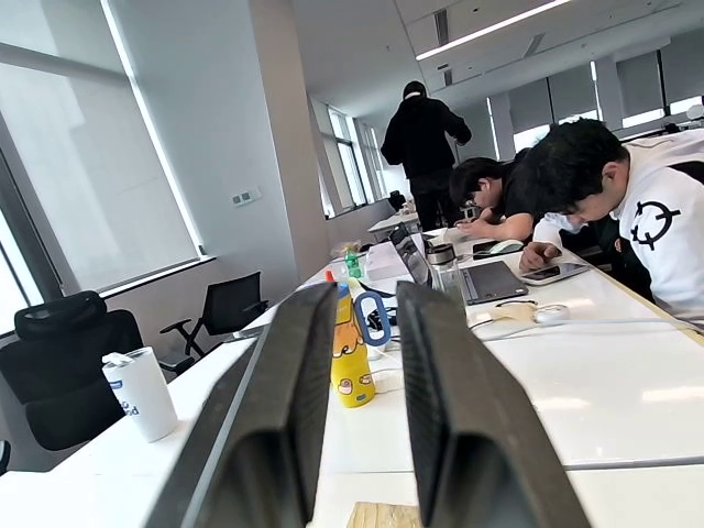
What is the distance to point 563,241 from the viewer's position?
1069 millimetres

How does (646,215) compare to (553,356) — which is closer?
(553,356)

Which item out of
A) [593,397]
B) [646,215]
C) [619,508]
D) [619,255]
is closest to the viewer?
[619,508]

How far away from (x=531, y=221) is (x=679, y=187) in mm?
602

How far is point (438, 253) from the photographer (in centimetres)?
74.7

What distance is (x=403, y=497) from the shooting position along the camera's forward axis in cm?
38.1

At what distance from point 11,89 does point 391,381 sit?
239.9 centimetres

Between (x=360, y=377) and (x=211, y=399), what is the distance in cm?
53.2

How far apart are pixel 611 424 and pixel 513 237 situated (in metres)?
0.969

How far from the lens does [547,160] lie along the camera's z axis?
0.734 m

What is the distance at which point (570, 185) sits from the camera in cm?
71.5

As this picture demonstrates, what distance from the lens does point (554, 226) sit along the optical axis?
1082 mm

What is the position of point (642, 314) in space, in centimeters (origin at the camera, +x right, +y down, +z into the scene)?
(51.9, 6.2, 61.1)

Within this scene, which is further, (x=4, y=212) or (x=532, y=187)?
(x=4, y=212)

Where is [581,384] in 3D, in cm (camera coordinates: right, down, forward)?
(31.7, 14.9, 47.8)

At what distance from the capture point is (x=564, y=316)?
2.158ft

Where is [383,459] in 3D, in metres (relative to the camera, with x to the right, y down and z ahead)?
(0.033, 0.238, 0.446)

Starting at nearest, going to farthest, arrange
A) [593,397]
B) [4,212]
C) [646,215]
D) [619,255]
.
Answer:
[593,397], [646,215], [619,255], [4,212]

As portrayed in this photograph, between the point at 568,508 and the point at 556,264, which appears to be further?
the point at 556,264

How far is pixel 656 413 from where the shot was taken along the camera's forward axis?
39.4 centimetres

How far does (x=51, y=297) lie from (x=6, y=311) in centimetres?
19.1

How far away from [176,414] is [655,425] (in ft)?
2.582

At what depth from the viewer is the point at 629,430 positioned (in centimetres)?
38.3
